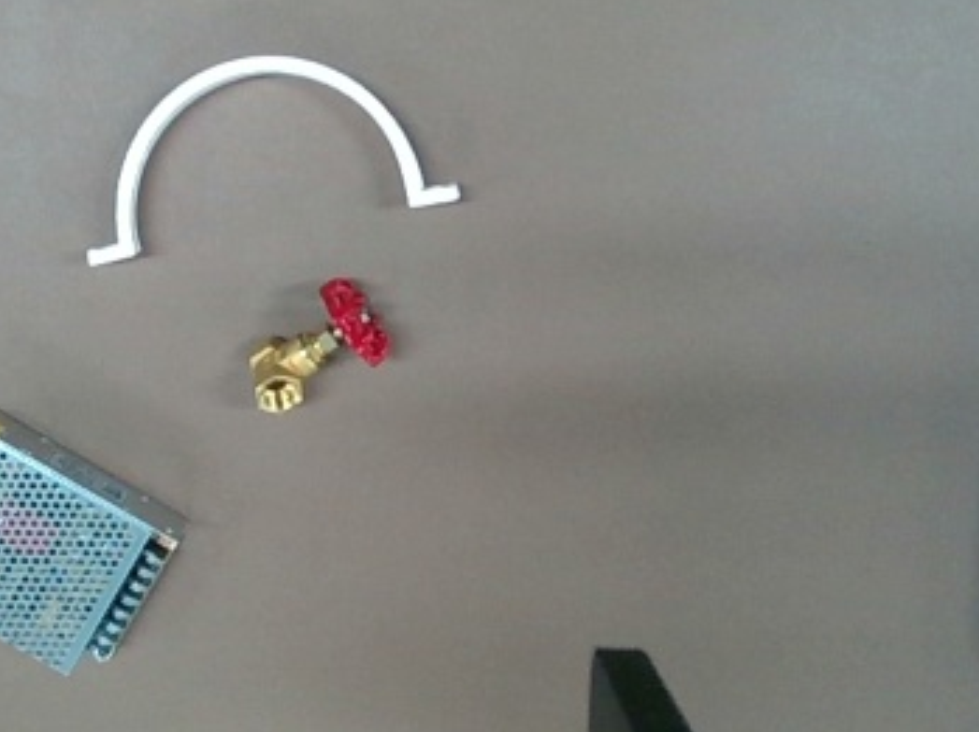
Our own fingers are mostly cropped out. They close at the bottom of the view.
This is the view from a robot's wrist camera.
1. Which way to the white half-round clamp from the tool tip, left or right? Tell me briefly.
The answer is left.
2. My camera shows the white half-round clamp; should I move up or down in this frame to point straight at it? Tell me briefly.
Shift up.
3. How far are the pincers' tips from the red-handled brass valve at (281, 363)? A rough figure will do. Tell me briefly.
About 41 centimetres.
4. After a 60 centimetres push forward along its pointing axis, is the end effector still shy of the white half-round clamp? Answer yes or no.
No
